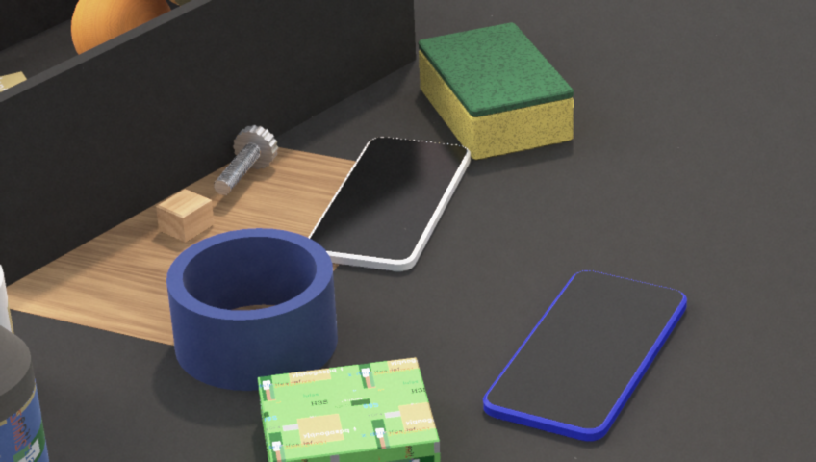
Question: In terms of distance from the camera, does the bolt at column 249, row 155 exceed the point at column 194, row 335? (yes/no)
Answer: yes

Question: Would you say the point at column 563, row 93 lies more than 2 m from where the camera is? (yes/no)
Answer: no

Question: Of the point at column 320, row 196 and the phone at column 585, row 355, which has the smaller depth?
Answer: the phone at column 585, row 355

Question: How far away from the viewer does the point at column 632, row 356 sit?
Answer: 1.13 m

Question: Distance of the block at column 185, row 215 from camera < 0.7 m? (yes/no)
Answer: no

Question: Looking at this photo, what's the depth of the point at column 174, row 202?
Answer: 1.26 m

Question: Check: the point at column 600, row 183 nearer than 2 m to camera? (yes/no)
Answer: yes

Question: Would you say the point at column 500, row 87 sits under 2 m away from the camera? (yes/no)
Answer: yes

